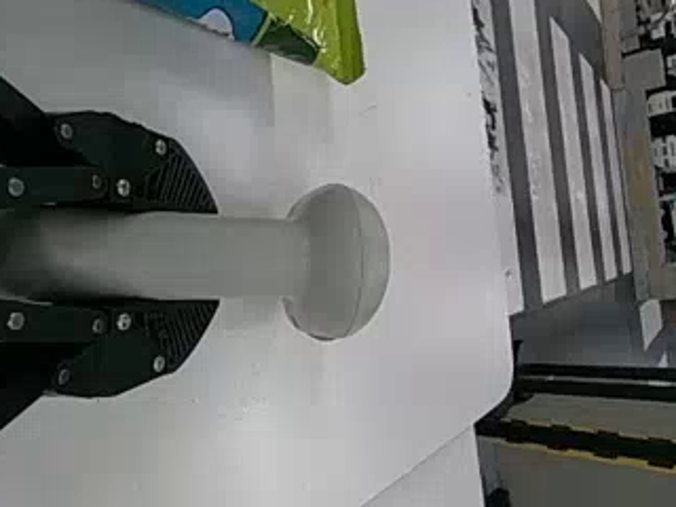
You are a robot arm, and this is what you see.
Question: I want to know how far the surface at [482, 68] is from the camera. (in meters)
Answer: 2.46 m

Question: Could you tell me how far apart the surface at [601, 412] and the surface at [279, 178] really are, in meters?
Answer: 2.38 m

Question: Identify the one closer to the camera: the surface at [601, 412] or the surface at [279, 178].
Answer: the surface at [279, 178]

